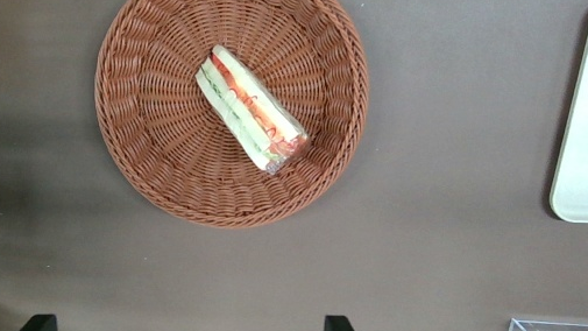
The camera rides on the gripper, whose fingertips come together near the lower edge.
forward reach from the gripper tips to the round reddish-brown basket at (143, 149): 380 mm.
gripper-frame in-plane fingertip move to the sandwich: 36 mm to the right, then 69 mm up.
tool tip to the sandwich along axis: 297 mm.
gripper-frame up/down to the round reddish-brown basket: 23 mm up.
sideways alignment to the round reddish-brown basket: 85 mm to the left.
